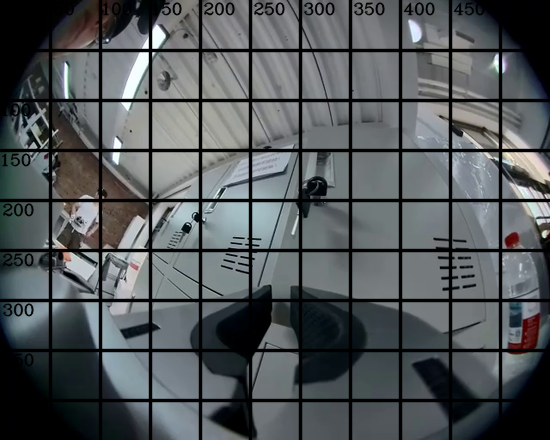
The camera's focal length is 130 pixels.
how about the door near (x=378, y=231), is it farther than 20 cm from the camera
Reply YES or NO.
NO
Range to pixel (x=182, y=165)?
206.7 cm from the camera.
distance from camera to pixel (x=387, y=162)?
Somewhere near 17.2 cm.
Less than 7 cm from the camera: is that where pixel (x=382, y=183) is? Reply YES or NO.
NO
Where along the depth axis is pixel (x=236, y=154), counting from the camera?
Approximately 168.7 cm.
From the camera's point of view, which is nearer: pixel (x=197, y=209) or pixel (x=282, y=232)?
It's pixel (x=282, y=232).
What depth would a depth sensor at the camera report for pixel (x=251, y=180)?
Its depth is about 33.0 cm.
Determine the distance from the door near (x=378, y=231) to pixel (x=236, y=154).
My estimate is 198.0 cm.
